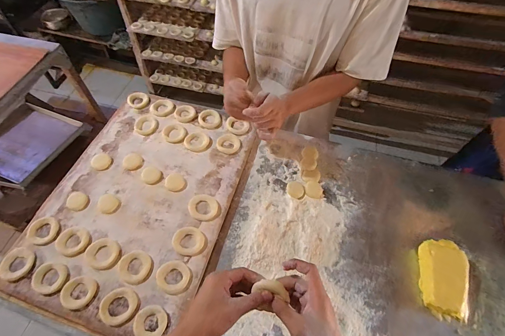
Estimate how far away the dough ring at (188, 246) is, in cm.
60.3
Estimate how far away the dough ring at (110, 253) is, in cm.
58.8
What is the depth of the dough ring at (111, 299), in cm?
53.5
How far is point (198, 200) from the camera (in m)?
0.642
